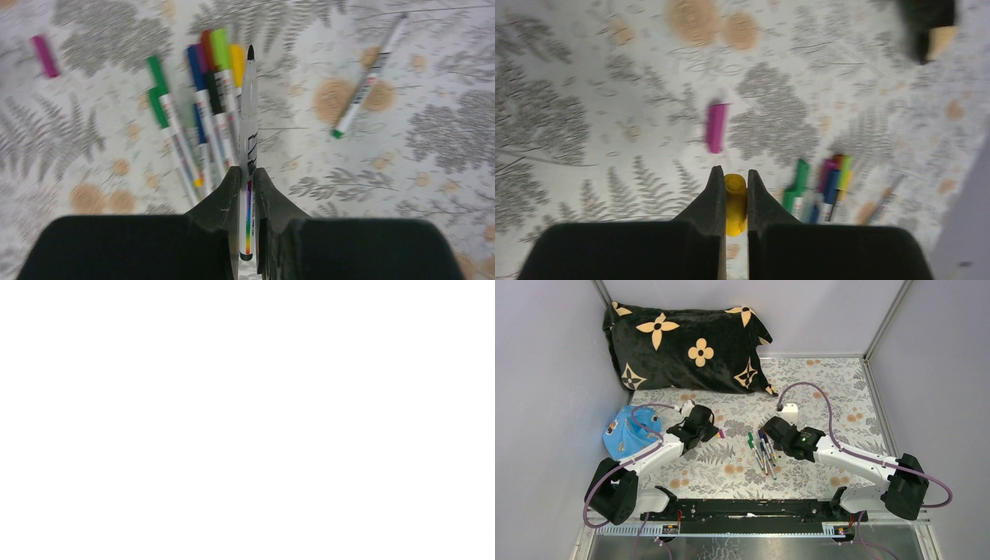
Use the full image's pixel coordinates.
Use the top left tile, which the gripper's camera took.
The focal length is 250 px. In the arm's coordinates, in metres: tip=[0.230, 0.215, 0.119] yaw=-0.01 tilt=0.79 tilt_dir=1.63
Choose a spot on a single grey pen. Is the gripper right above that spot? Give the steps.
Single grey pen: at (366, 82)
Going straight down, the gripper lands at: (258, 151)
Offset right in the image ≈ 0.105 m
Offset up in the image ≈ 0.069 m
Image right, in the arm's axes = (cos(yaw), sin(yaw)) = (cos(-0.01), sin(-0.01)) = (1.000, -0.010)
Image up, in the arm's axes = (-sin(yaw), cos(yaw)) = (0.010, 1.000)
Move = offset right × image right + offset up × image up = 0.105 × (1.000, -0.010) + 0.069 × (0.010, 1.000) = (0.106, 0.068) m
Goal = tip + move = (0.230, 0.215) + (0.106, 0.068) = (0.336, 0.283) m
Distance to move = √(0.106² + 0.068²) = 0.126 m
Lined up (within 0.02 m)? 0.126 ≥ 0.02, so no
